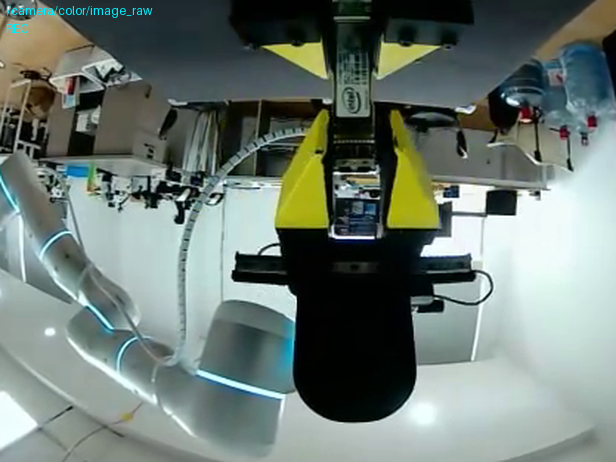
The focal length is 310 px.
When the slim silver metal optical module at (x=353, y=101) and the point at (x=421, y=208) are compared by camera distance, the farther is the point at (x=421, y=208).
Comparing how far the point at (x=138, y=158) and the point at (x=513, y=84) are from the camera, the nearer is the point at (x=513, y=84).
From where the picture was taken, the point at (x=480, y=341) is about 114.0 in away.
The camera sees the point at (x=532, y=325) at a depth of 89.6 in.
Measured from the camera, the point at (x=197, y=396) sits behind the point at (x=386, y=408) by 4.8 in.
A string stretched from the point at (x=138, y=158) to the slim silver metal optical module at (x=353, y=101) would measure 77.6 in.
